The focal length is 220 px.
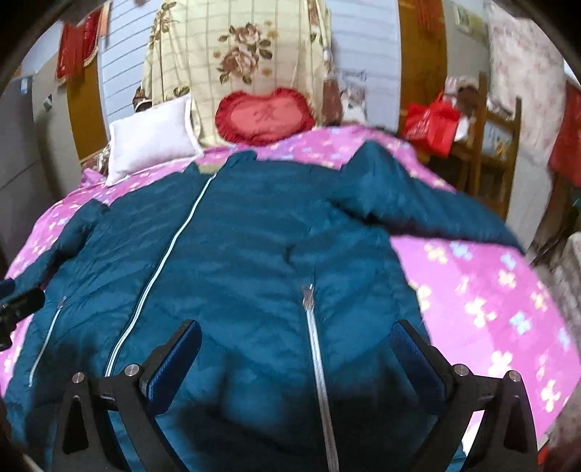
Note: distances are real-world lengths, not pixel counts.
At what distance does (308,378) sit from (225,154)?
80.9 cm

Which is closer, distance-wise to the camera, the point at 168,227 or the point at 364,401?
the point at 364,401

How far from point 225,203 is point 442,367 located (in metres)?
0.38

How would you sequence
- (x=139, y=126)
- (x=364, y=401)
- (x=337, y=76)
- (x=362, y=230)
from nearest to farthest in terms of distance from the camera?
(x=364, y=401) < (x=362, y=230) < (x=139, y=126) < (x=337, y=76)

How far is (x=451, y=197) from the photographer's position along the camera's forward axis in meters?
0.38

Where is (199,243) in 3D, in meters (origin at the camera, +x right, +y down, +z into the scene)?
(-0.126, -0.019, 0.287)

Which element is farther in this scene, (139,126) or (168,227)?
(139,126)

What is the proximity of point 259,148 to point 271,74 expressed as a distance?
0.43 m

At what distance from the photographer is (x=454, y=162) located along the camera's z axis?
80.8 cm

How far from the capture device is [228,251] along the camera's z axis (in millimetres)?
267

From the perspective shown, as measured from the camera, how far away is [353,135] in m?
0.81

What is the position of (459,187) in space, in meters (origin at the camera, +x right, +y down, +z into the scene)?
(0.819, -0.345, 0.835)

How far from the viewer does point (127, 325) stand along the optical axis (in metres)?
0.18

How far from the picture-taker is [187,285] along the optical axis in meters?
0.23

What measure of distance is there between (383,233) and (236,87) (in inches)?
40.31

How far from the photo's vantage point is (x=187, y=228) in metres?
0.32

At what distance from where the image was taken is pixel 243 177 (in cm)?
44.0
